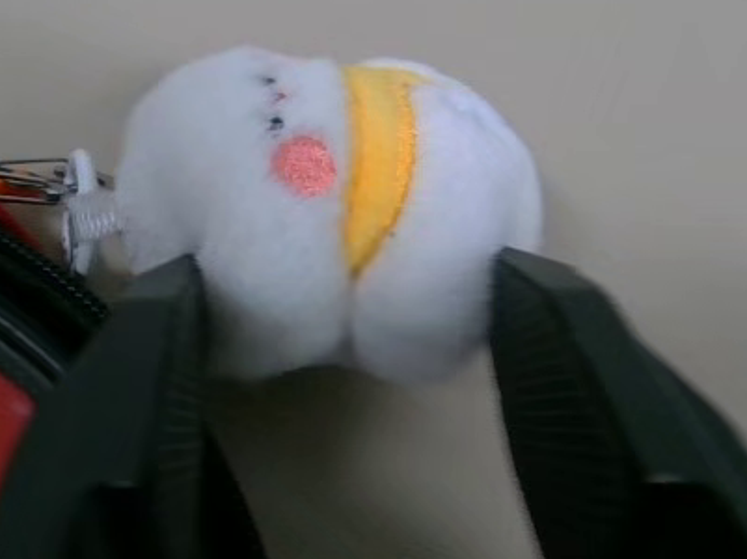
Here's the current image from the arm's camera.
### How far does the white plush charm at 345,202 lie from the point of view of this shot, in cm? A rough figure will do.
9

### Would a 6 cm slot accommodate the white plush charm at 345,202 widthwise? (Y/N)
Y

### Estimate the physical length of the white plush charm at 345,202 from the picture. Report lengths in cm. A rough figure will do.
6

